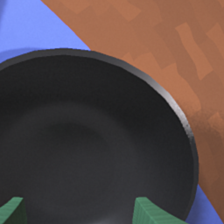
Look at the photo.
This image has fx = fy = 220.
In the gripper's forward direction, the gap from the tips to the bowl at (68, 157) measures 5.3 cm.
